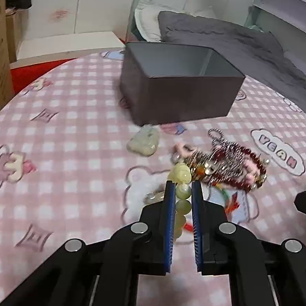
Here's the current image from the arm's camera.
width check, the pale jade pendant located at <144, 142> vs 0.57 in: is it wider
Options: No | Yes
Yes
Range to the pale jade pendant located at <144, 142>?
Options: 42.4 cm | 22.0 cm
22.0 cm
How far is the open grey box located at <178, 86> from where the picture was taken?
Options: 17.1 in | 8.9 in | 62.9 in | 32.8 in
8.9 in
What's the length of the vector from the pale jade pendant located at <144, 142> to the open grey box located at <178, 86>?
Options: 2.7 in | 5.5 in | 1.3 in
2.7 in
